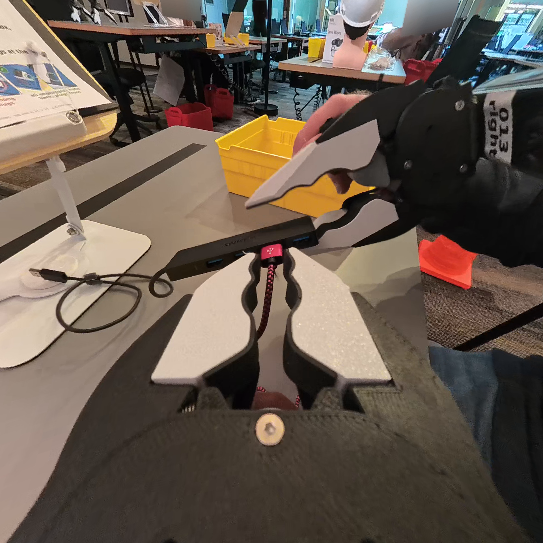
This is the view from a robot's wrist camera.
Prompt: Tell me the distance from the viewpoint to the spot at pixel <342, 7>.
Response: Around 117.0cm.

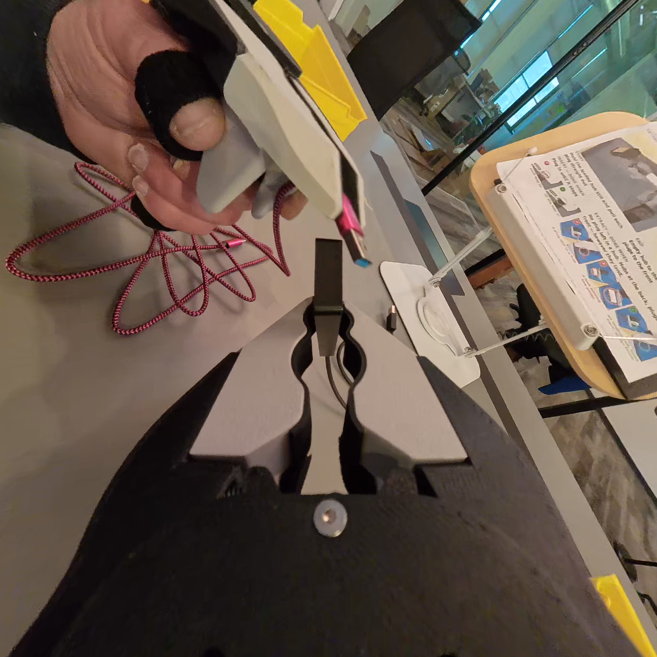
Prompt: Tell me the distance from the viewpoint to the slim black hub at <327, 273>.
Response: Around 10.2cm.

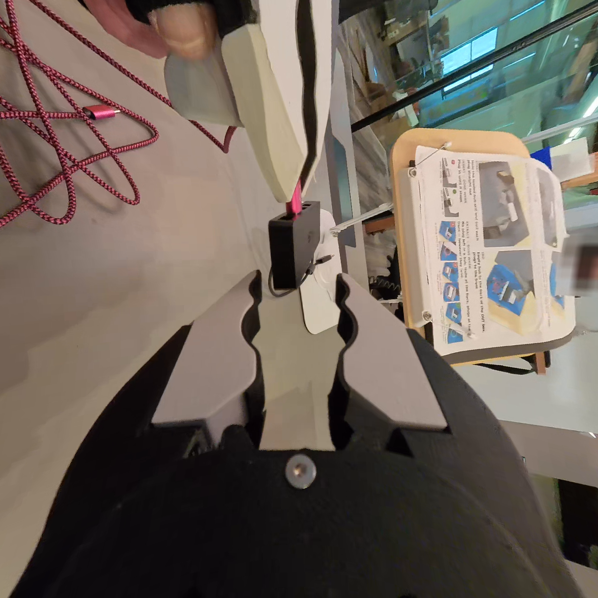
Prompt: Tell me the distance from the viewpoint to the instruction sheet at <485, 246>.
Response: Around 36.3cm.

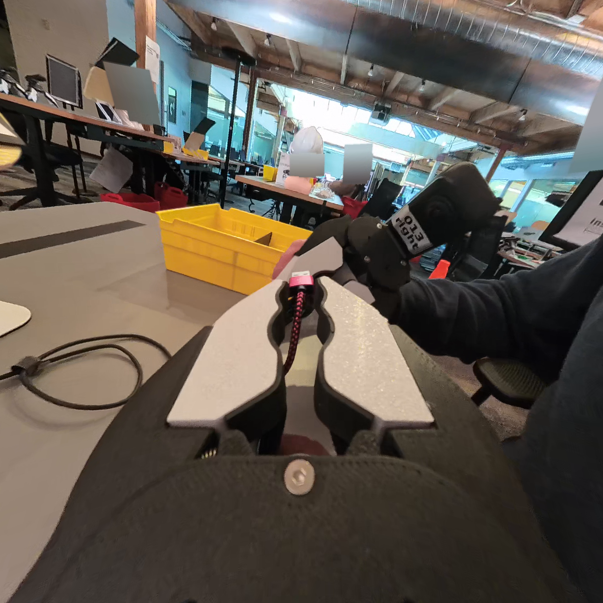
Prompt: Tell me the distance from the viewpoint to the black lead at <27, 365>.
Response: Around 22.0cm.

